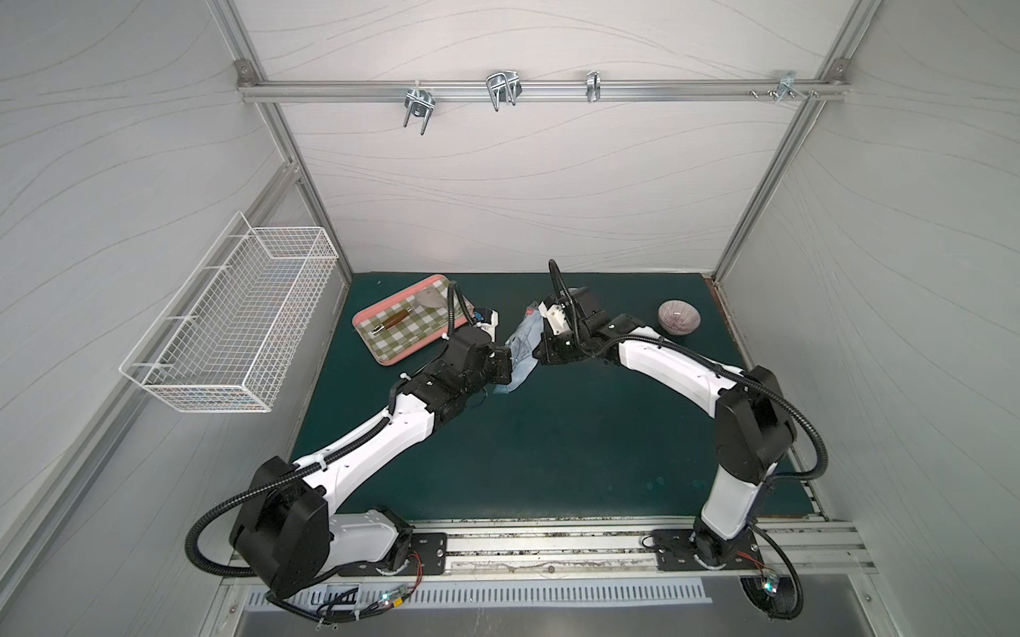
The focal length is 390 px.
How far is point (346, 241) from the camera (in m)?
1.158
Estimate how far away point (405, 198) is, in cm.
105.2
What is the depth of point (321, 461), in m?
0.439
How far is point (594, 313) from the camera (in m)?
0.702
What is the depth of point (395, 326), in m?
1.101
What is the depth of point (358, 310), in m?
1.126
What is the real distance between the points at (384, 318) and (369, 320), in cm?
4.1
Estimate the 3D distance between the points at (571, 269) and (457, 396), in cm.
74.3
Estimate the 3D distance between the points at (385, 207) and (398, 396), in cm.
67.4
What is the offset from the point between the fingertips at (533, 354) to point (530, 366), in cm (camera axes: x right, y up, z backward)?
-0.5, -2.4, 1.1
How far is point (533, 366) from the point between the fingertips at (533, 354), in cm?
3.2
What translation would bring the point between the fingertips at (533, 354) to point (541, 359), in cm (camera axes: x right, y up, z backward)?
1.4, 0.2, 9.5
